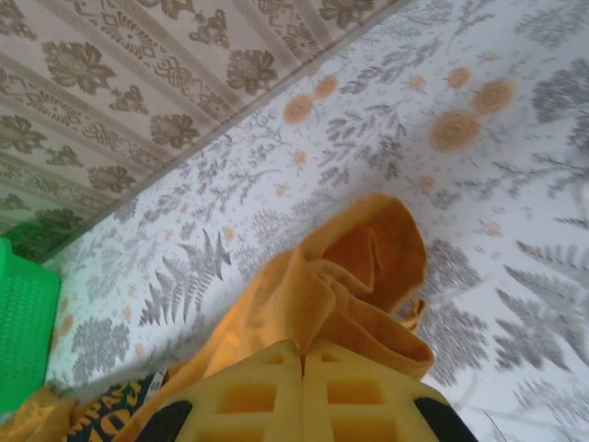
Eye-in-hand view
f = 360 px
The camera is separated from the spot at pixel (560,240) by 24.4 cm.
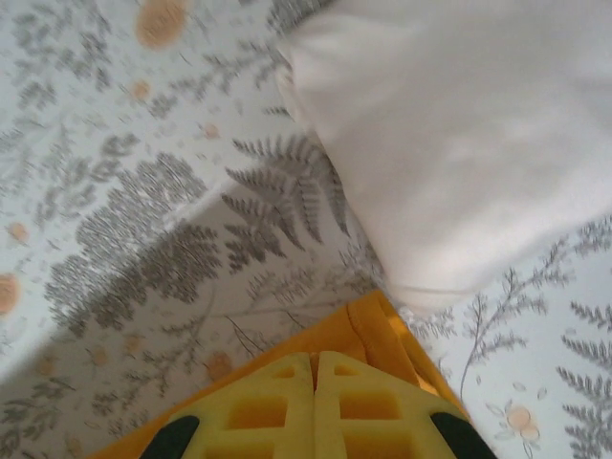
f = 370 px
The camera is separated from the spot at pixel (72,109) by 28.2 cm.
